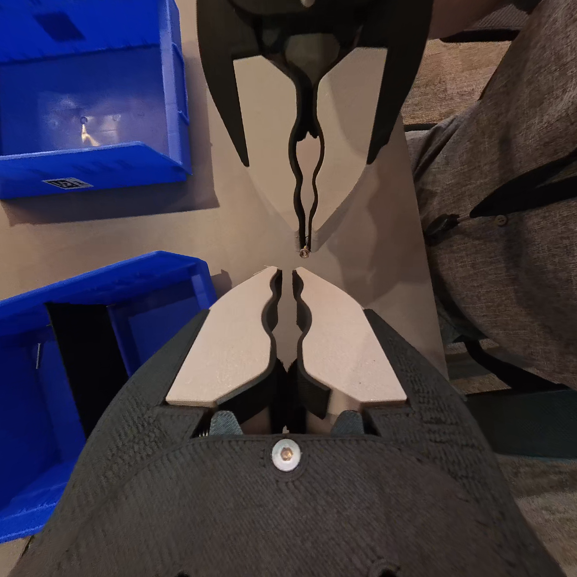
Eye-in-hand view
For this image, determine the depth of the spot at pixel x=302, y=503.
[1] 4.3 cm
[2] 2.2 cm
[1]
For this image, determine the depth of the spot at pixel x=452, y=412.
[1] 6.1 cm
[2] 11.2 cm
[1]
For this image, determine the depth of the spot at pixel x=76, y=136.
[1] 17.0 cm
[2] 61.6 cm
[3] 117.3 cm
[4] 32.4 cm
[4]
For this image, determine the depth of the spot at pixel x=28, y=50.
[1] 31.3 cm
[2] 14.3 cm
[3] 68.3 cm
[1]
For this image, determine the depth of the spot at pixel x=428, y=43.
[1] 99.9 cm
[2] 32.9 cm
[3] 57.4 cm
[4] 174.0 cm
[1]
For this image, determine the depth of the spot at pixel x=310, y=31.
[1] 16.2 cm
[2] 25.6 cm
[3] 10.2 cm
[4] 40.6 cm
[3]
